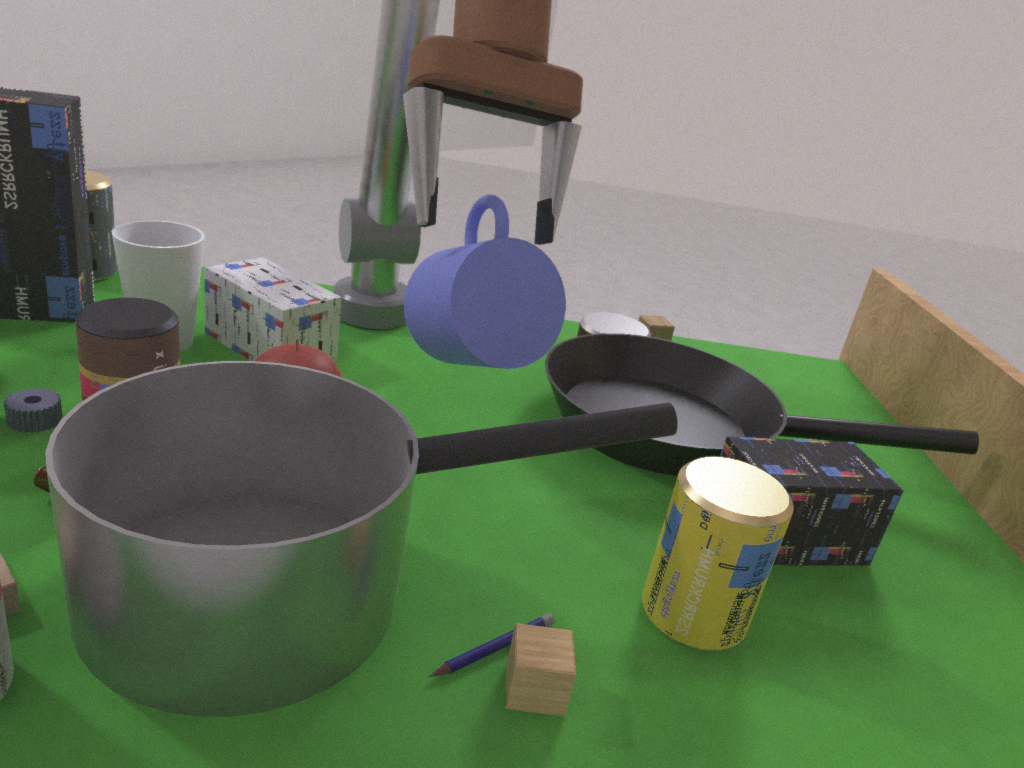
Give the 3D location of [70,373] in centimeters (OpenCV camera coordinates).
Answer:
(-39.3, -0.9, 72.0)

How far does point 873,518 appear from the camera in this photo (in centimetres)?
62.9

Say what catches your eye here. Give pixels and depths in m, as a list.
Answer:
- gear [33, 410]: 0.625 m
- mug [486, 298]: 0.554 m

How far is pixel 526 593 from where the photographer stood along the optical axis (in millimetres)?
558

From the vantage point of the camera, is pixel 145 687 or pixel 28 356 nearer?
pixel 145 687

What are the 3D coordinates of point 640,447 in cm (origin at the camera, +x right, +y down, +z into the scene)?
(11.2, 5.6, 70.7)

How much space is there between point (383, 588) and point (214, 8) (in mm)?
4059

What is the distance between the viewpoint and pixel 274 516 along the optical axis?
22.89 inches

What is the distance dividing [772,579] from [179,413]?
17.60 inches

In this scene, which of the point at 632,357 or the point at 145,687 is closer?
the point at 145,687

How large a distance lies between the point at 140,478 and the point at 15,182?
380 millimetres

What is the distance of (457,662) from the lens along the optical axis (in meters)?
0.482

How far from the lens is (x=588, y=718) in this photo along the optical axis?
0.470 metres

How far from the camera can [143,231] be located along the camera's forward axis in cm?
77.8

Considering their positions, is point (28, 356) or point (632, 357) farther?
point (632, 357)

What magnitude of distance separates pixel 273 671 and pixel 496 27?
1.432 feet

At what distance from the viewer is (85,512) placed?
0.386 metres

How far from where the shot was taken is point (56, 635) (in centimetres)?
46.1
